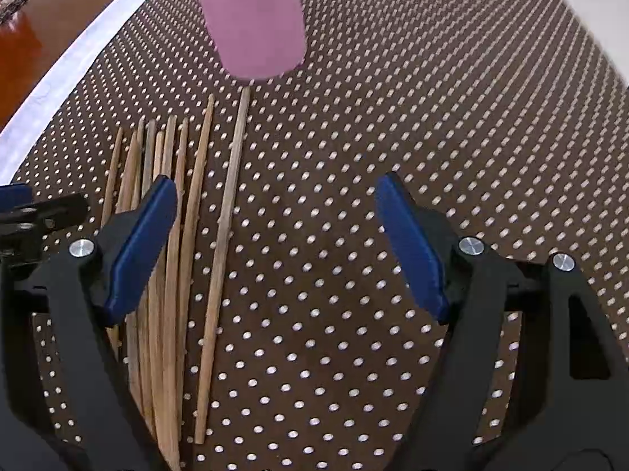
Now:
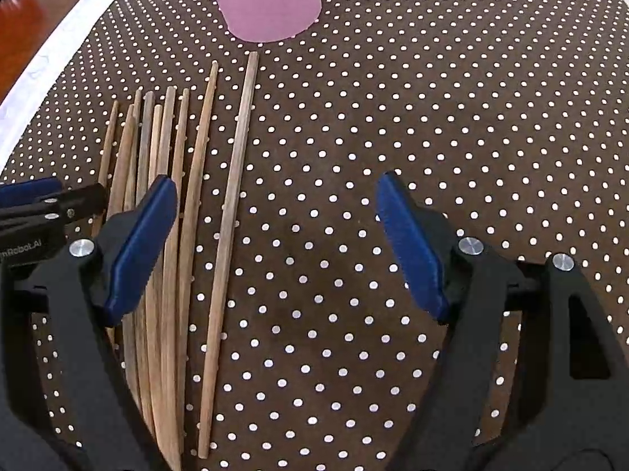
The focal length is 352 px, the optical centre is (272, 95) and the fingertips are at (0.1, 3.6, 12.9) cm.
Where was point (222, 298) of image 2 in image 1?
[218, 298]
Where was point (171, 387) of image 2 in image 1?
[171, 379]
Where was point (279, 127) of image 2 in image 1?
[268, 153]
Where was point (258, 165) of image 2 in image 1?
[250, 186]
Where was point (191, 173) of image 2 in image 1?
[191, 192]
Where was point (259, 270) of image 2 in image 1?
[250, 273]
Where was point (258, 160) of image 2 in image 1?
[249, 182]
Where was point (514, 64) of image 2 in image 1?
[491, 103]
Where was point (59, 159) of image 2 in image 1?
[65, 178]
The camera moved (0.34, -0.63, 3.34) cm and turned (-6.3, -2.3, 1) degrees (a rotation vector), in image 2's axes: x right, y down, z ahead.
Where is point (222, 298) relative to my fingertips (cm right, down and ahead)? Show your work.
Match in image 1: (218, 298)
Lens distortion: noticeable, but triangulation still works here
Without the rotation = (218, 298) rotated by (6.3, 2.3, -1) degrees = (238, 249)
Parallax in y = 249 - 298 = -49 px
Pixels from centre = 249 - 95 = 154 px
Depth = (focal length * move down - pixels from centre * move ahead) / parallax = (352 * (-0.63) - 154 * 3.34) / (-49) = (-221.76 - 514.36) / (-49) = -736.12 / (-49) = 15.0 cm
Right of the camera: about -2.4 cm
Down from the camera: about 10.0 cm
Offset = (right, down, depth) - fingertips = (-2.4, 10.0, 15.0) - (0.1, 3.6, 12.9) = (-2.5, 6.4, 2.1) cm
Between the fingers? no
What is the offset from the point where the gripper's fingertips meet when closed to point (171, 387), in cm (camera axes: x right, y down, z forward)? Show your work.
Match in image 1: (171, 379)
Lens distortion: too large to triangulate
Depth by eye: about 12.4 cm
Right of the camera: about -5.0 cm
Down from the camera: about 14.6 cm
Offset = (right, down, depth) - fingertips = (-5.0, 14.6, 12.4) - (0.1, 3.6, 12.9) = (-5.1, 11.0, -0.5) cm
Between the fingers? no
